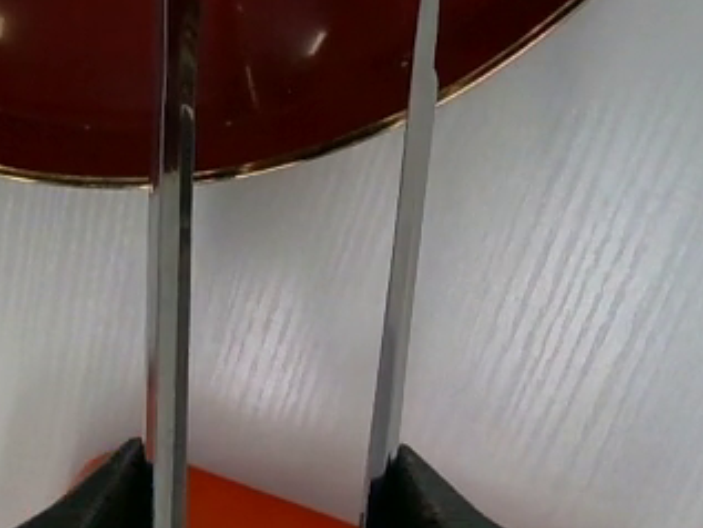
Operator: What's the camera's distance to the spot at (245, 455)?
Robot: 24.8 cm
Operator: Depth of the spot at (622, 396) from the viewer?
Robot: 24.1 cm
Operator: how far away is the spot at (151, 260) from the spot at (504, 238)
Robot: 9.3 cm
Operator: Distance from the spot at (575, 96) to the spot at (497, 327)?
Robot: 6.1 cm
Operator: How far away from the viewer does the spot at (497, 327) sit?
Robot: 23.6 cm
